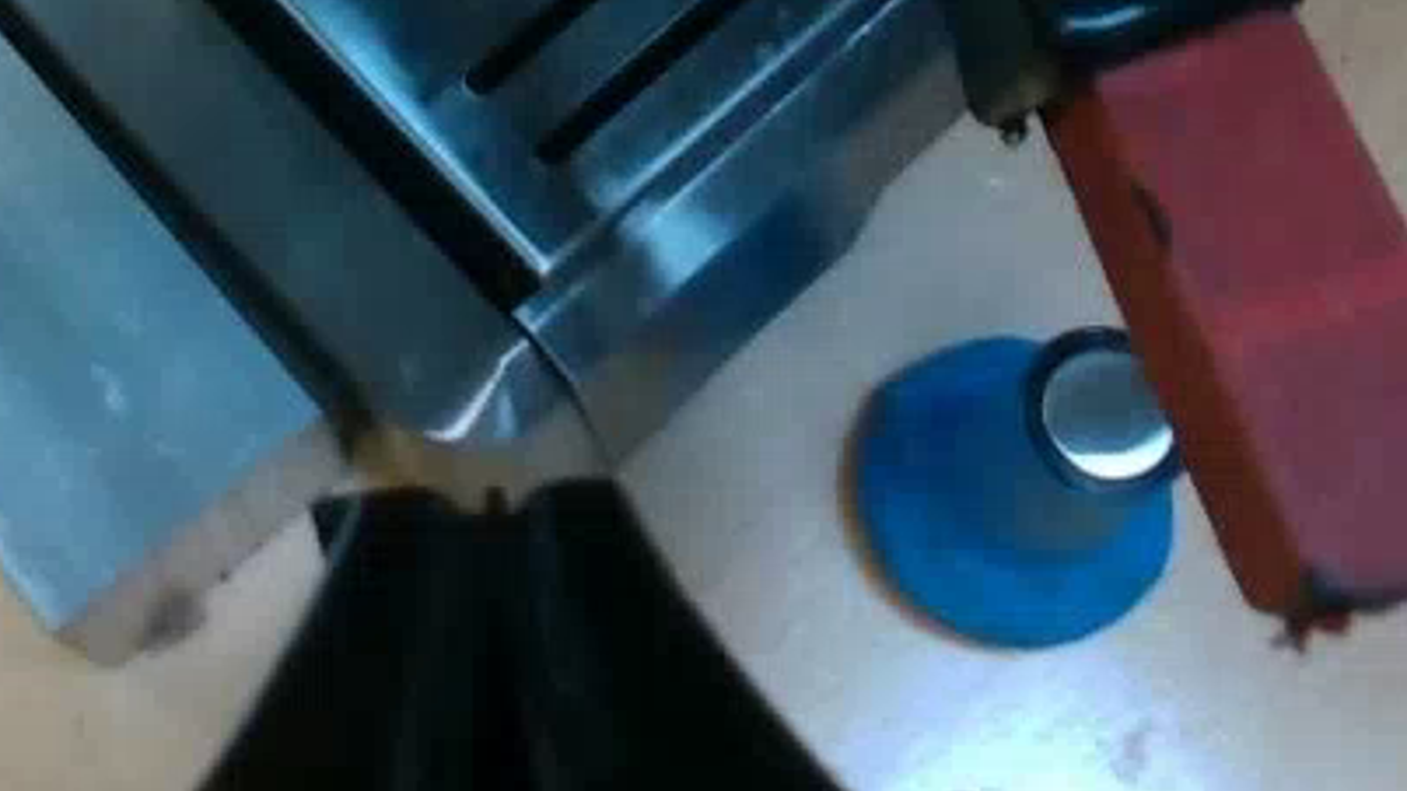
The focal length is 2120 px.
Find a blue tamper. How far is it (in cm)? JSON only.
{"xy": [1016, 460], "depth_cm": 30.3}
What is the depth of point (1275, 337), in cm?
17.0
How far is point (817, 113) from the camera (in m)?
0.33
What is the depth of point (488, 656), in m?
0.11
